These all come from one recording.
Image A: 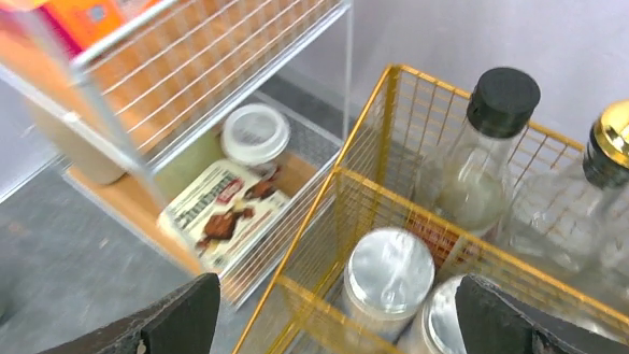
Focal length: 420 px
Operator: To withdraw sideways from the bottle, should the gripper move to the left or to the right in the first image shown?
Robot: left
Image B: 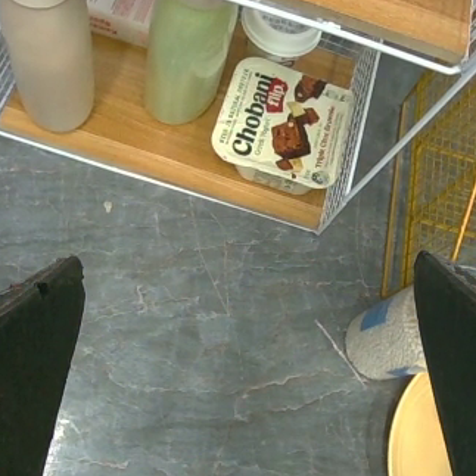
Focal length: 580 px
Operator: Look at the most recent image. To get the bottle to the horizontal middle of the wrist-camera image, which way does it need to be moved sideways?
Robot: right
